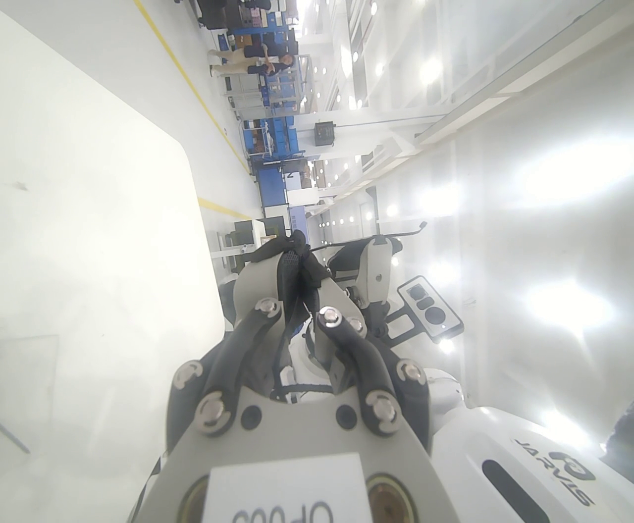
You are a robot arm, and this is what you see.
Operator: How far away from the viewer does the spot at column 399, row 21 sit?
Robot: 428.3 cm
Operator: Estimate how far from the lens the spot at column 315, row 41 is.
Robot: 498.4 cm
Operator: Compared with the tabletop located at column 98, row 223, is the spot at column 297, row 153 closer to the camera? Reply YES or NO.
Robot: NO
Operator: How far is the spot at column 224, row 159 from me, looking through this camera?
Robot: 361.7 cm
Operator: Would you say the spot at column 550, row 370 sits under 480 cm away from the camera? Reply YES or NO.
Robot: YES
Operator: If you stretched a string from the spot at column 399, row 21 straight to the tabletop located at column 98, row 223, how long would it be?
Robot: 641.9 cm
